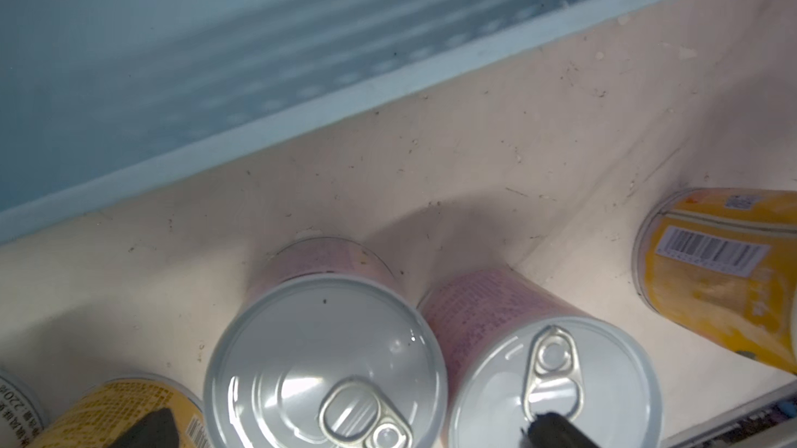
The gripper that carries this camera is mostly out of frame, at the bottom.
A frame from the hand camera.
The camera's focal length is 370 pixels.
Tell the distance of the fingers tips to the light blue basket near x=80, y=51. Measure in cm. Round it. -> 17 centimeters from the fingertips.
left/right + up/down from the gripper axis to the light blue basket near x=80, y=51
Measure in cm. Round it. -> You'd move 11 centimeters to the left and 8 centimeters up.
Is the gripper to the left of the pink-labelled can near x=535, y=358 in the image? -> yes
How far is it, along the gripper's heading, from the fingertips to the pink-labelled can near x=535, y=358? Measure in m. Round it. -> 0.03 meters in the pointing direction.
